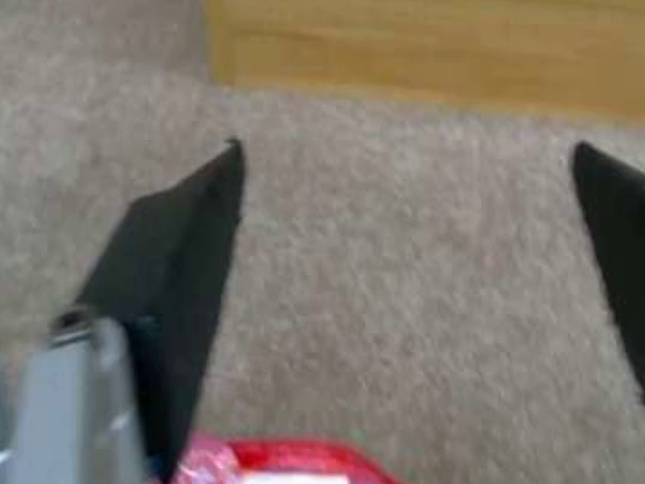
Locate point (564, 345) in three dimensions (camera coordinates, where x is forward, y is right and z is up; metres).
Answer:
(0.324, 0.137, -0.044)

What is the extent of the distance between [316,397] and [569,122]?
261 millimetres

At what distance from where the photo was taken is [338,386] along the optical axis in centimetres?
31.5

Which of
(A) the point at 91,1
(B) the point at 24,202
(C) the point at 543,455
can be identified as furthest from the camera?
(A) the point at 91,1

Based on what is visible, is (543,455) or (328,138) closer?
(543,455)

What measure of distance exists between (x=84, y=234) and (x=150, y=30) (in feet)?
0.57

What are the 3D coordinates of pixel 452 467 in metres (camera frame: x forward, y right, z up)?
(0.290, 0.064, -0.083)

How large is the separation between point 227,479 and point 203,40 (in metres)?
0.31

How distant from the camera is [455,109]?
0.44 m

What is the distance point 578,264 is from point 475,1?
0.16 meters

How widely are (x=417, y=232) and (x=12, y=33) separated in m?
0.36

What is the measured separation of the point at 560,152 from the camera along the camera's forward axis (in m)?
0.41

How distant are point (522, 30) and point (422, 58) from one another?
0.08m

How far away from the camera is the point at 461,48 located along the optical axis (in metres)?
0.44

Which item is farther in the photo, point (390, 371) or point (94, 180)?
point (94, 180)

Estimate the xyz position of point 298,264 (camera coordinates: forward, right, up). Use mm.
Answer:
(360, -14, -10)

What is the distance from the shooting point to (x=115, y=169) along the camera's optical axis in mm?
408

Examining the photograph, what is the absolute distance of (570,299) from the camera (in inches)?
13.45

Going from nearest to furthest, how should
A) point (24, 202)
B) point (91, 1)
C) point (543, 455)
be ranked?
point (543, 455)
point (24, 202)
point (91, 1)

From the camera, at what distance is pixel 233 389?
316 mm

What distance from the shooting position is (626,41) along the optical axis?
41.9 centimetres

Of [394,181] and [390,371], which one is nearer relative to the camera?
[390,371]

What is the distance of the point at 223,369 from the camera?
1.058 ft
